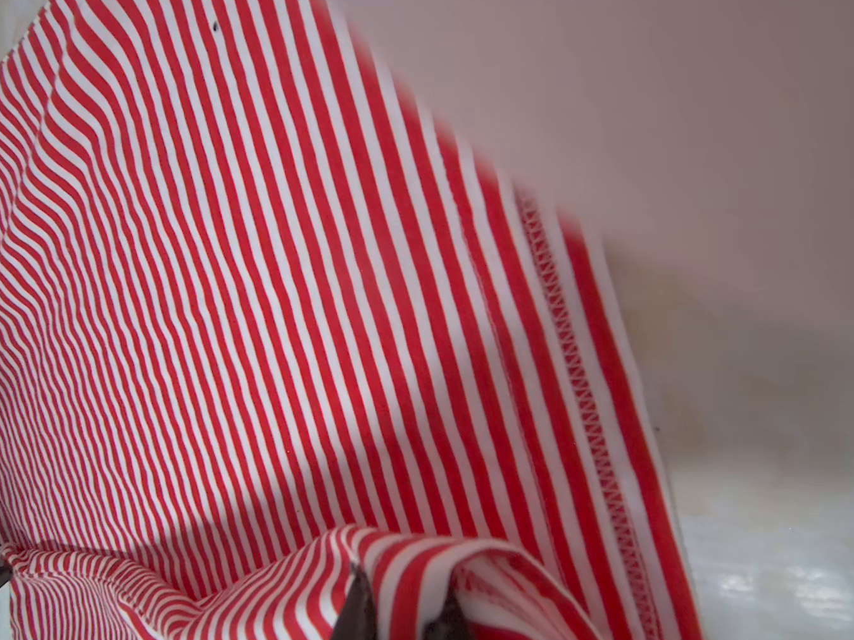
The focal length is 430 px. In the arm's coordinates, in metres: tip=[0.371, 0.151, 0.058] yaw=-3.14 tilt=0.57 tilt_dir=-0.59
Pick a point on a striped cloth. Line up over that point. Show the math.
Striped cloth: pixel (259, 358)
Spot straight below the gripper: (473, 502)
Offset right in the image ≈ -0.087 m
Offset up in the image ≈ 0.037 m
Image right, in the arm's axes = (cos(yaw), sin(yaw)) = (cos(-3.14), sin(-3.14)) = (-1.000, -0.002)
Image up, in the arm's axes = (-sin(yaw), cos(yaw)) = (0.002, -1.000)
Move = offset right × image right + offset up × image up = -0.087 × (-1.000, -0.002) + 0.037 × (0.002, -1.000) = (0.087, -0.037) m
Goal = tip + move = (0.371, 0.151) + (0.087, -0.037) = (0.458, 0.114) m
Distance to move = √(0.087² + (-0.037)²) = 0.095 m
Already lined up (within 0.02 m)? 0.095 ≥ 0.02, so no
